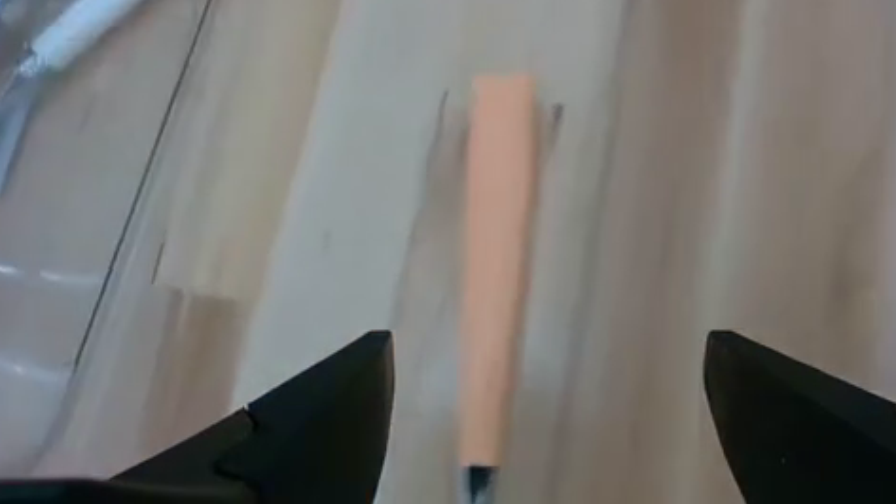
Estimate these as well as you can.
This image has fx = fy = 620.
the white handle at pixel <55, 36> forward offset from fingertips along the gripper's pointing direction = 13.0 cm
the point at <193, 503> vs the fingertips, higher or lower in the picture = lower
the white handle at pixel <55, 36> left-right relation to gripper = left
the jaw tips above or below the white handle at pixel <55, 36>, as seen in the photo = below
